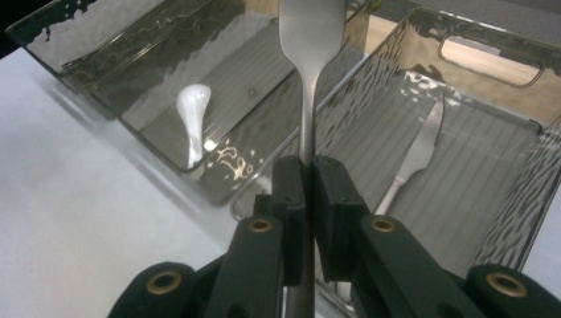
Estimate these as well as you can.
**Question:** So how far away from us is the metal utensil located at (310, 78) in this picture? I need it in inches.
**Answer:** Approximately 3.5 inches.

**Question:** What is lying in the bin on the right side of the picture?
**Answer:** It is a metal knife.

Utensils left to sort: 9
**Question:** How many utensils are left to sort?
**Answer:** There are 9 utensils left to sort.

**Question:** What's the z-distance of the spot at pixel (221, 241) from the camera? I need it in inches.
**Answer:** The spot at pixel (221, 241) sits about 10.2 inches away.

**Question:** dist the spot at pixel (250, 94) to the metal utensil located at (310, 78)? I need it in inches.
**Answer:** ~10.3 inches

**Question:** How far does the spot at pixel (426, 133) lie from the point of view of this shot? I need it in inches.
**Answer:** The camera is 11.2 inches from the spot at pixel (426, 133).

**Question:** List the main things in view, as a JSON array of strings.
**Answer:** ["gripper", "metal utensil", "knife", "white spoon", "clear bin", "clear bin", "white table"]

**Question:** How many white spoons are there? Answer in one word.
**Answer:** One

